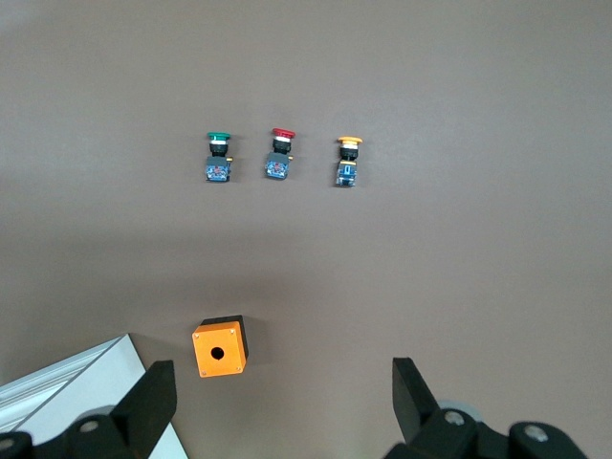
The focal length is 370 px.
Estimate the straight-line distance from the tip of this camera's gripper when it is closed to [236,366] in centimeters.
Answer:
47.9

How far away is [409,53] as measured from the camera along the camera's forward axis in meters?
0.593

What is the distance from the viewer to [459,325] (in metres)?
0.654

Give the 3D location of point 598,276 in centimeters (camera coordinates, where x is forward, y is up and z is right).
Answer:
(63.9, -8.0, 50.6)

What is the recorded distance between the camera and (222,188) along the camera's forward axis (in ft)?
2.057

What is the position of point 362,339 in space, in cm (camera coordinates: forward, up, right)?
(66.0, -19.5, 9.8)

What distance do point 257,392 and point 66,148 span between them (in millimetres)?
541

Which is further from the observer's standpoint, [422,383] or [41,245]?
[41,245]

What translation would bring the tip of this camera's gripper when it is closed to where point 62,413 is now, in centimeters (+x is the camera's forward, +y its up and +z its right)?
(29.1, -16.7, -29.4)

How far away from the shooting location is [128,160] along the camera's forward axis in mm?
622

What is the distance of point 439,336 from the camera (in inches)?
25.89

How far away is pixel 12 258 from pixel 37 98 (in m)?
0.282

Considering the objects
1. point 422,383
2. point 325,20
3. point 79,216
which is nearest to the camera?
point 422,383

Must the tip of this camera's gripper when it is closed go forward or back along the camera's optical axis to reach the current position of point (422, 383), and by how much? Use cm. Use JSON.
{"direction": "back", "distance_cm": 3.9}

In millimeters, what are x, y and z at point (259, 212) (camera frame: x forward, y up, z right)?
(632, 31, -83)

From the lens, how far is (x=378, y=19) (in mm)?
587

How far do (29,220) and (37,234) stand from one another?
28 millimetres

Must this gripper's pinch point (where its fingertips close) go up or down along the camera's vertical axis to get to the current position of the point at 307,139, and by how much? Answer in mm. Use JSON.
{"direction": "up", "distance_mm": 212}

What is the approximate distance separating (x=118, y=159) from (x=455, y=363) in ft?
2.268

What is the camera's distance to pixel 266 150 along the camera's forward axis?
0.617m

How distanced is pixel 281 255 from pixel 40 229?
0.423 m

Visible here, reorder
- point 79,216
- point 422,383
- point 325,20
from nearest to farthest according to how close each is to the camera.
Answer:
point 422,383 < point 325,20 < point 79,216

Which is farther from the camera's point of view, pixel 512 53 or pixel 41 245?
pixel 41 245

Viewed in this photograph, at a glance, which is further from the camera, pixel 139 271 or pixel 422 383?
pixel 139 271

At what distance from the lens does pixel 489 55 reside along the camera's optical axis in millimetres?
592

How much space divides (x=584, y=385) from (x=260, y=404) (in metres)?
0.592

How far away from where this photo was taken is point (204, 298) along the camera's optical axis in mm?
653
